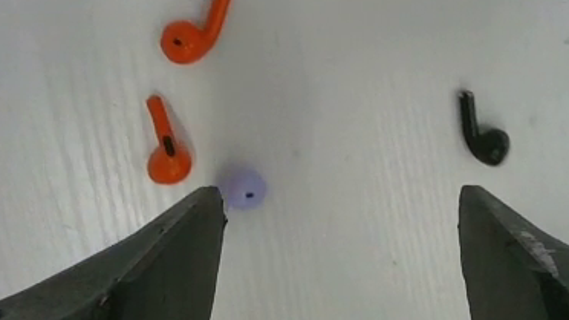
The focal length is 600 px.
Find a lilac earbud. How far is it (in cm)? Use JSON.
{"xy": [243, 190], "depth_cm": 22.0}
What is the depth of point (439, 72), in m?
0.239
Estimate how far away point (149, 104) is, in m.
0.217
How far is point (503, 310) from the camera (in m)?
0.106
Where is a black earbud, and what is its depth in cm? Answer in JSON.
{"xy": [482, 137], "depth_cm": 24.0}
